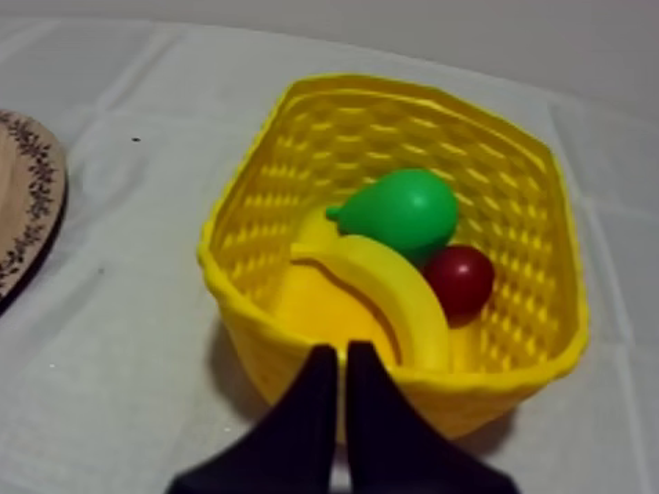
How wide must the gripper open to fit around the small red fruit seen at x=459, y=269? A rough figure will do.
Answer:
about 0.04 m
